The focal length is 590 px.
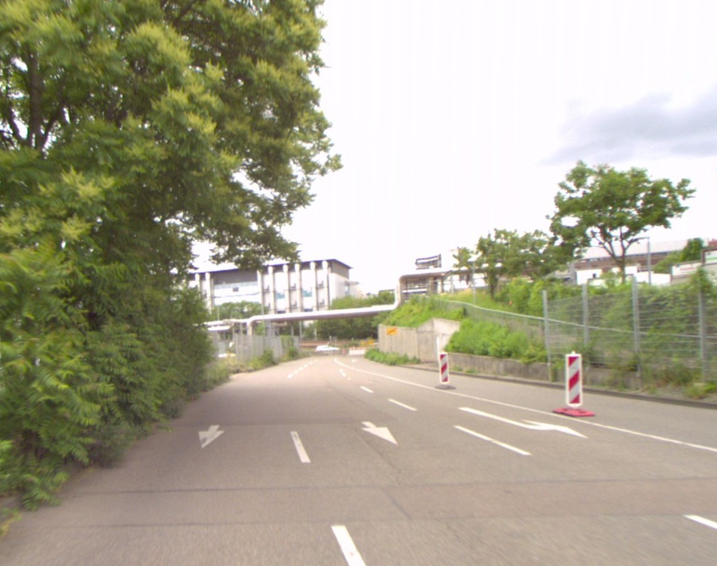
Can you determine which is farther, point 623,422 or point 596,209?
point 596,209

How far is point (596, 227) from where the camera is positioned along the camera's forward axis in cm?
3028

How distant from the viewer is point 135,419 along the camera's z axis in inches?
372

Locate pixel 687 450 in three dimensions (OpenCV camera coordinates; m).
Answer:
(4.40, 2.38, 9.03)

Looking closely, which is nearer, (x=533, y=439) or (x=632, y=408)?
(x=533, y=439)

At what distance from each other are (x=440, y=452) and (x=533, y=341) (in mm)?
16559

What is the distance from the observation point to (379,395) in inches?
696

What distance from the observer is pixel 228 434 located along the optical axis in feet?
37.1

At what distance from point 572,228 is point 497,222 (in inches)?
973

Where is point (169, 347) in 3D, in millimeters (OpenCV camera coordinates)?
(-4472, 1494, 13092)

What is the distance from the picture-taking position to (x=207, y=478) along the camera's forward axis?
285 inches

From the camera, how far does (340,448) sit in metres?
8.85

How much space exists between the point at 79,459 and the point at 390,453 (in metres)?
4.35

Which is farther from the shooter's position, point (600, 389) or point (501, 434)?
point (600, 389)

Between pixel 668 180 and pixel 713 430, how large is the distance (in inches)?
762

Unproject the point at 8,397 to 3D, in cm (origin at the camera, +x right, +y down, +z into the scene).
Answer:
(-346, 110, 517)

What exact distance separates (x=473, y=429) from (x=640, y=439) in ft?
8.05

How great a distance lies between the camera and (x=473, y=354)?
99.3 feet

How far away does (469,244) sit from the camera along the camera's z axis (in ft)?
177

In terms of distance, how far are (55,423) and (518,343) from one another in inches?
897

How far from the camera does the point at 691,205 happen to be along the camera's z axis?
2742cm

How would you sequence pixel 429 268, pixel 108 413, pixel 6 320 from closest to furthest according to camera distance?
pixel 6 320, pixel 108 413, pixel 429 268

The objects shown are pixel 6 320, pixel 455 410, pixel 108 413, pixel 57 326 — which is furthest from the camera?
pixel 455 410
